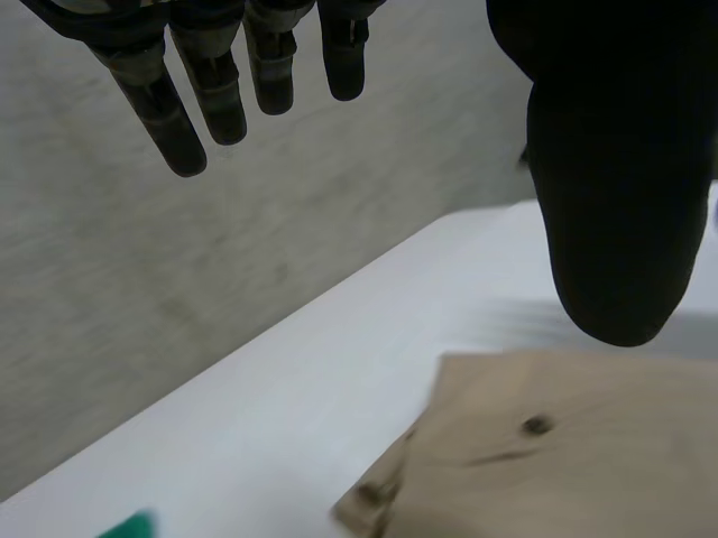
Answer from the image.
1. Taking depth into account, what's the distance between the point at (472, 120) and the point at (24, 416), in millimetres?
1028 mm
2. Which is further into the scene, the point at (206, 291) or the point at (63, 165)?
the point at (206, 291)
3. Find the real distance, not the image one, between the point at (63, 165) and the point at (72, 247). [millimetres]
105 mm
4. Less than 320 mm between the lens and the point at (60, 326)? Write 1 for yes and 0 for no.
0
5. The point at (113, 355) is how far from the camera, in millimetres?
600 mm
